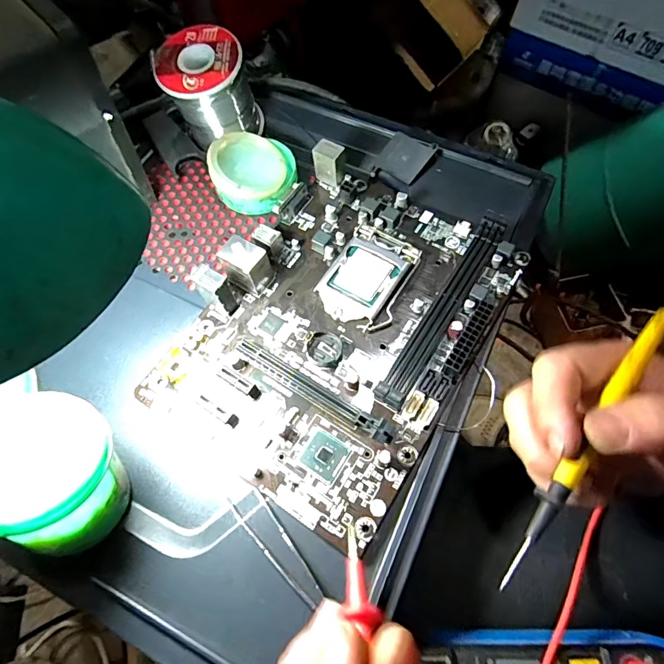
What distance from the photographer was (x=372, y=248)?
0.302 metres

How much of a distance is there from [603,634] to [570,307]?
0.500m

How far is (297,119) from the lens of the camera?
35.9 cm

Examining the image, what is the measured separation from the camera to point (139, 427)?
0.260 meters

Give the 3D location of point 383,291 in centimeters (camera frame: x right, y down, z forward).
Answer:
(3.5, -2.7, 28.6)

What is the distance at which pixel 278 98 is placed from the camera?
36.5 centimetres

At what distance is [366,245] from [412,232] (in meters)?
0.037

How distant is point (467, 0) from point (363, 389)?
65.9 cm

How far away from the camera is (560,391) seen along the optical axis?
0.634 ft

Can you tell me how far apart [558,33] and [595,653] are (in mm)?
735

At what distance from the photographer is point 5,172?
12.1 cm

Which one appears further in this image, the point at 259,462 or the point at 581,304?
the point at 581,304

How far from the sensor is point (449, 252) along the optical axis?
30.0cm

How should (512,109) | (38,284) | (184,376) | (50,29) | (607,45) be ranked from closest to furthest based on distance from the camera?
1. (38,284)
2. (50,29)
3. (184,376)
4. (607,45)
5. (512,109)

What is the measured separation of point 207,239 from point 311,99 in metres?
0.154

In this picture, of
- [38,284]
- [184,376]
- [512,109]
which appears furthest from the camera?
[512,109]

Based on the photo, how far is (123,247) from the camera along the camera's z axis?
137 millimetres

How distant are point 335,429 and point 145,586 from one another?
0.420 ft

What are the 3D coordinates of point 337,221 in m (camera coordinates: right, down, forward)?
(0.004, -0.083, 0.319)

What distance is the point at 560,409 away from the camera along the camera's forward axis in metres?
0.188

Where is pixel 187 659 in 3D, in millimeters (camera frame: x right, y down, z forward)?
(-71, 161, 209)

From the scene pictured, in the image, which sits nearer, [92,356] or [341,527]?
[341,527]
